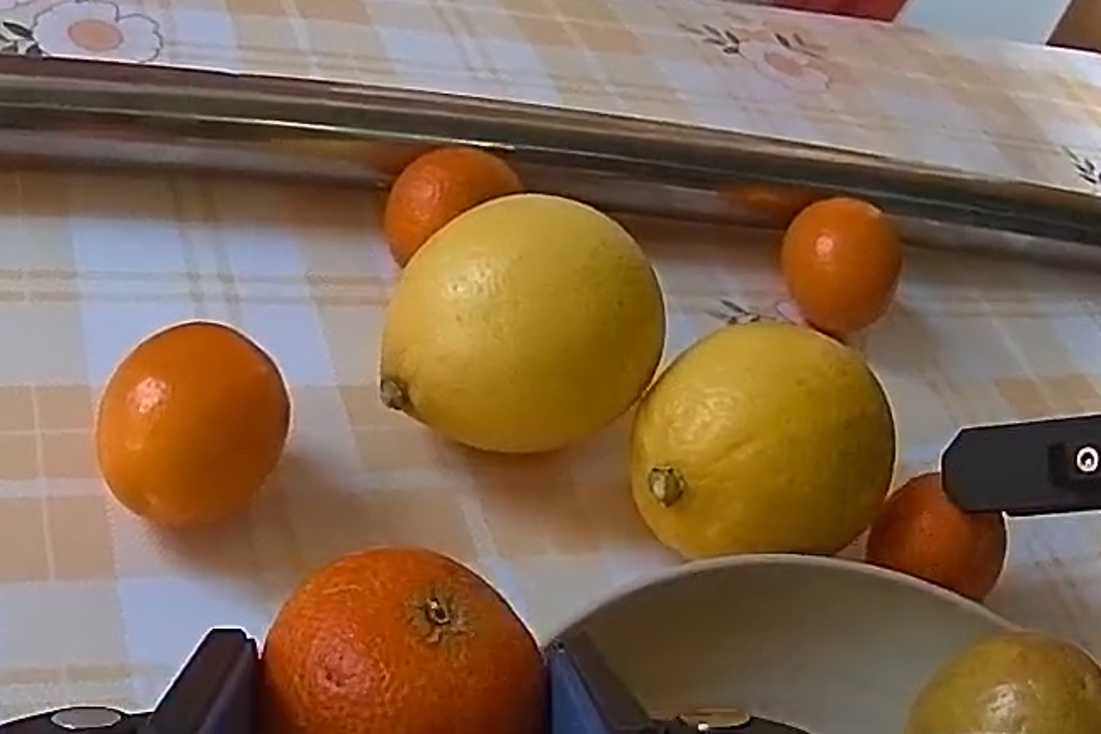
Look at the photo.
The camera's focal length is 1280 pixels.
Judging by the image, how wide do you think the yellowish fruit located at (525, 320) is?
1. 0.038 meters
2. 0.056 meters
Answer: 2. 0.056 meters
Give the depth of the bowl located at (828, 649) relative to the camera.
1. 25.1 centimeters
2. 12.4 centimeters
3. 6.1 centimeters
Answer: 1. 25.1 centimeters
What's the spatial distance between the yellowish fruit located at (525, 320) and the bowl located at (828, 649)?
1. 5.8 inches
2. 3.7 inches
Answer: 2. 3.7 inches
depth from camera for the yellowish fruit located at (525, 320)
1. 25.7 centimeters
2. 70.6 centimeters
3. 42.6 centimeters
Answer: 1. 25.7 centimeters
